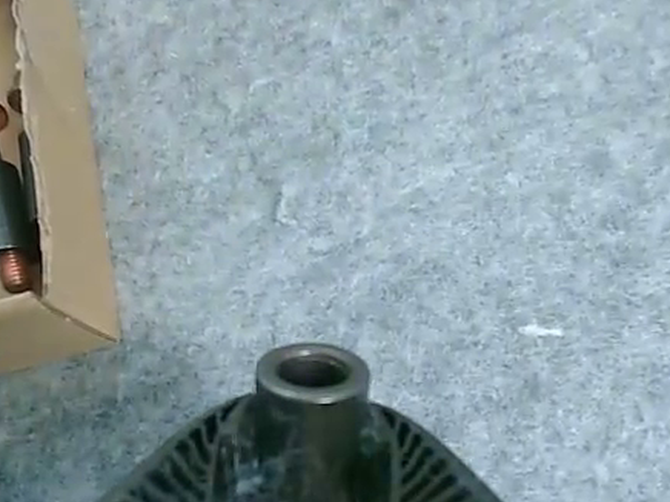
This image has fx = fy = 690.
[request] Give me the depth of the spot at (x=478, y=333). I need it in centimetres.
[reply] The camera is 20.9 centimetres from the spot at (x=478, y=333).
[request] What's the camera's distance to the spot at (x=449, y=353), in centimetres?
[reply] Looks like 20.9 centimetres.
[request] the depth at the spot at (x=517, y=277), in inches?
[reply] It's about 8.4 inches away.
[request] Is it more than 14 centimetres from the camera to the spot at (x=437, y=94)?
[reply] yes
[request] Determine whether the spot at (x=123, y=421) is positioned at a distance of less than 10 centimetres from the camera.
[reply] no
